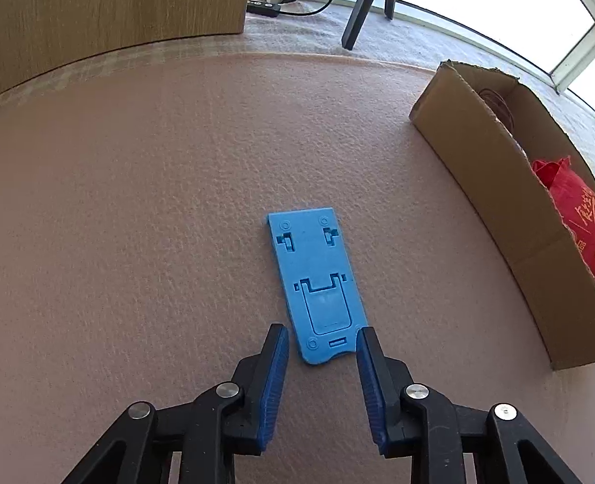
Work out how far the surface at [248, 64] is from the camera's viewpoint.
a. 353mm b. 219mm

b. 219mm

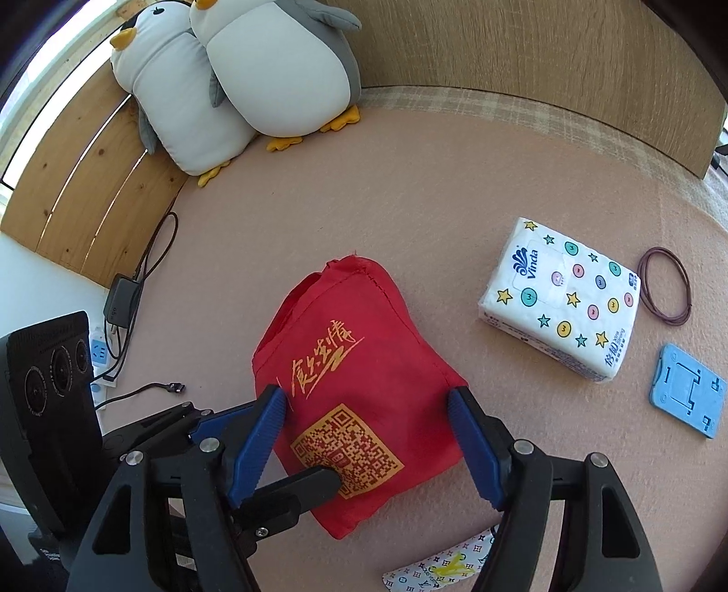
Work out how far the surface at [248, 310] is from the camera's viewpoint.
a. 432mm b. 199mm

b. 199mm

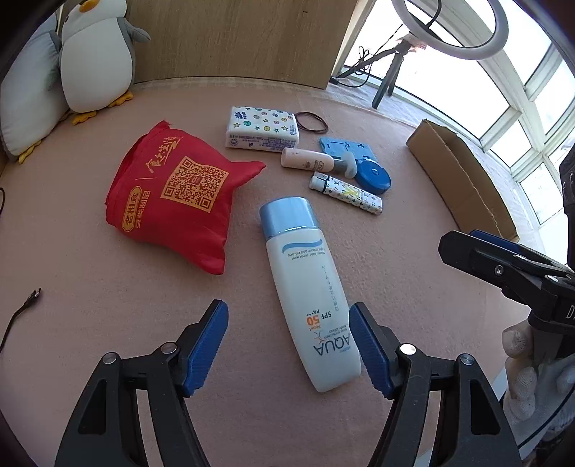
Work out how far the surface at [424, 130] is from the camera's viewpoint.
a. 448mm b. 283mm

b. 283mm

